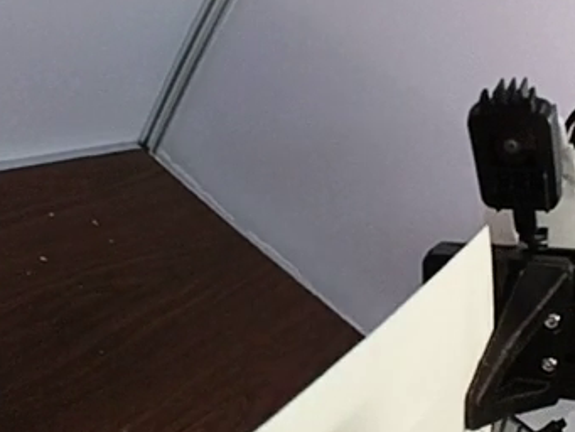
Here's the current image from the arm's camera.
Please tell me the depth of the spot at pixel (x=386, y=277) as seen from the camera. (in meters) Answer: 0.82 meters
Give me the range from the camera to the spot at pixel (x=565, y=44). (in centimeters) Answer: 65 centimeters
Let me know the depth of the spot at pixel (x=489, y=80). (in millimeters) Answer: 701 millimeters
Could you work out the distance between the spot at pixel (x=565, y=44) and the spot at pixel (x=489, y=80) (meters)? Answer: 0.11 meters
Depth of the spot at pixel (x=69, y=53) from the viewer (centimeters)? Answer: 70 centimeters
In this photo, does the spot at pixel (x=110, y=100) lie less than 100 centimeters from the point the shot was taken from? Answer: Yes
